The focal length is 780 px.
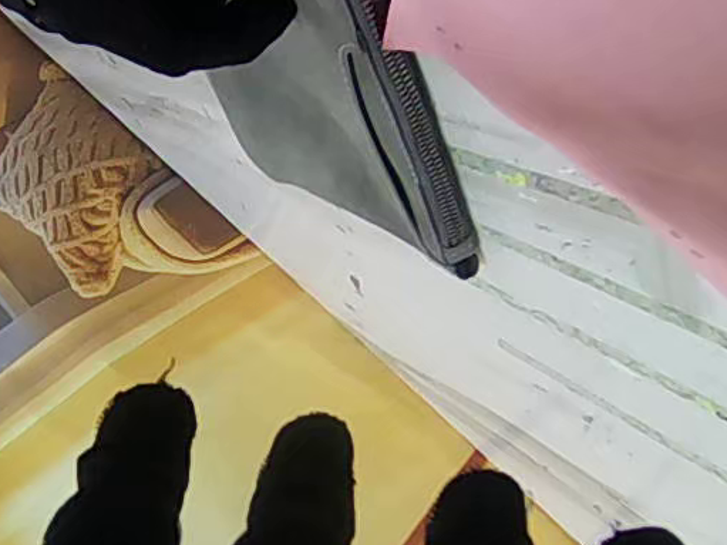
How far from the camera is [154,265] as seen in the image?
0.666 metres

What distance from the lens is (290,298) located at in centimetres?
65.4

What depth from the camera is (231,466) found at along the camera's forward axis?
1.868 feet

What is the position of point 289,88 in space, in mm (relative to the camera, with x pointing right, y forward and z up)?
(-33, 340, 78)

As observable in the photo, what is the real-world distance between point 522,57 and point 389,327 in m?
0.295

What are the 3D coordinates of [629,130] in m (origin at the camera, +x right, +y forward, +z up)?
(0.065, 0.222, 0.036)

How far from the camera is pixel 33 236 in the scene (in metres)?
0.672

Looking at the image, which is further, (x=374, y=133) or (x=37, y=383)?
(x=37, y=383)

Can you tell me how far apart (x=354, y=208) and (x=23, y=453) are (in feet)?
1.183

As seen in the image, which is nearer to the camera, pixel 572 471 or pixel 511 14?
pixel 511 14

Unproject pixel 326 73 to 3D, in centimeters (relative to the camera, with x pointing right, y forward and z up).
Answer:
(-1.6, 30.4, 7.5)

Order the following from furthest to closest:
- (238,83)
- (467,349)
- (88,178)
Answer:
(88,178), (467,349), (238,83)

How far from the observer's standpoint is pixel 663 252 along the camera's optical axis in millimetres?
255

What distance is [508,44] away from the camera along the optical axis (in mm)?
230

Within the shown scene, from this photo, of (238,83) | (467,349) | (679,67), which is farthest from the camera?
(467,349)

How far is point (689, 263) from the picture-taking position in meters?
0.249

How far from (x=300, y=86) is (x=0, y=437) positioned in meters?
0.399

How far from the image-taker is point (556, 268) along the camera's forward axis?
1.012 ft

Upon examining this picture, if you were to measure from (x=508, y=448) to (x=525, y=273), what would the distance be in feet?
0.707

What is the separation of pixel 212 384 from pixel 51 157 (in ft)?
1.008

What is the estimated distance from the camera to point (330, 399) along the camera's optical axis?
604mm

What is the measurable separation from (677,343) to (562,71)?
0.110 metres

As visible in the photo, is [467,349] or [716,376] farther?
[467,349]
